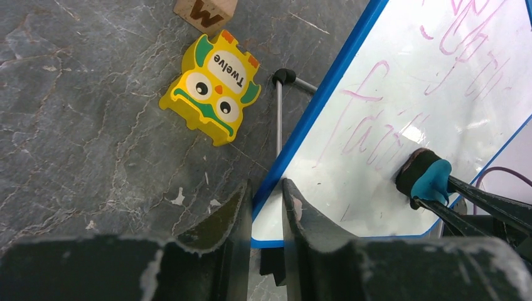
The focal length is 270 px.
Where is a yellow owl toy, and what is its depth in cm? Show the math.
Location: (215, 89)
Endpoints: (181, 66), (249, 104)
Size in the image = √((249 - 181)² + (104 - 66)²) = 78 px
Physical size ≈ 5.0 cm
Distance from the camera = focal length × physical size / size in the image = 270 × 5.0 / 78 = 17.3 cm
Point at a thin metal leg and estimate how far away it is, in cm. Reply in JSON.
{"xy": [278, 84], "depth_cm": 23.3}
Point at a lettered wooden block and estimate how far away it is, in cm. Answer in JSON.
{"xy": [207, 14], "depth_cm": 17.5}
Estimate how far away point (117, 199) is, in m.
0.140
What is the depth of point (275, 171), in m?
0.137
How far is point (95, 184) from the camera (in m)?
0.134
